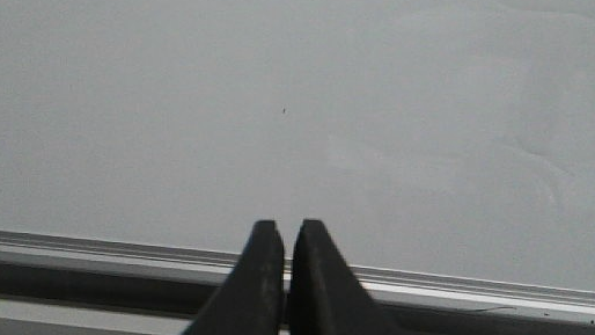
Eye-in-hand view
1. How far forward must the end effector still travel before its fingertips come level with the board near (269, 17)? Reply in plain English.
Looking down the gripper's axis, the fingertips are behind the board near (269, 17) by 16.6 cm.
